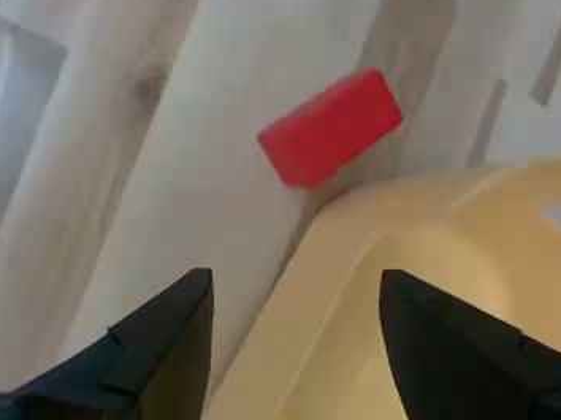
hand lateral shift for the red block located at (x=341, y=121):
right 3.0 cm
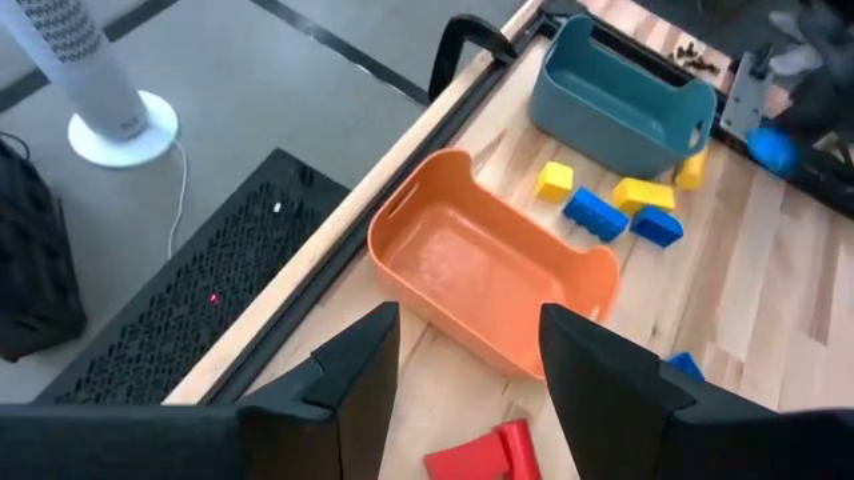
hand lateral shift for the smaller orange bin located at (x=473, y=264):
right 3.2 cm
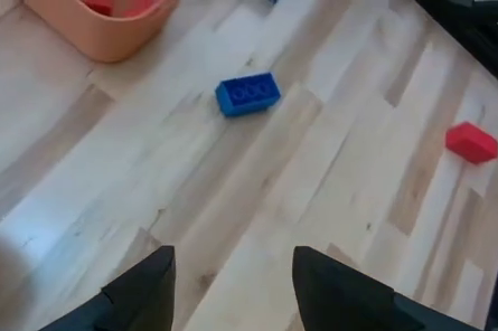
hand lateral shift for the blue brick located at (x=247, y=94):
right 3.9 cm
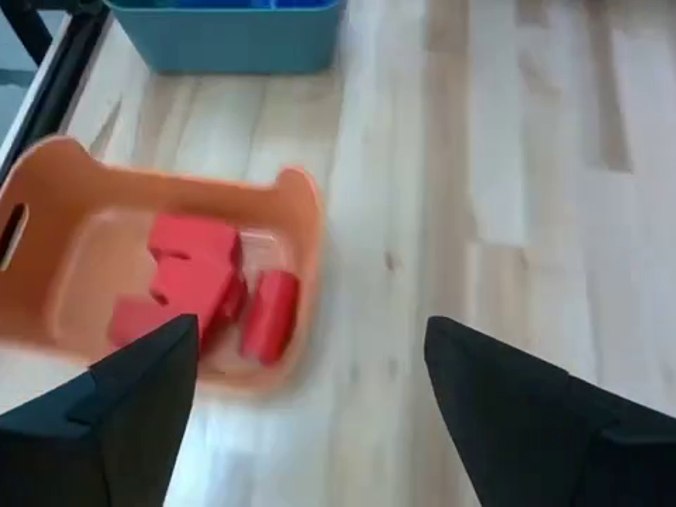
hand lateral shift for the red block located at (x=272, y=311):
left 1.2 cm
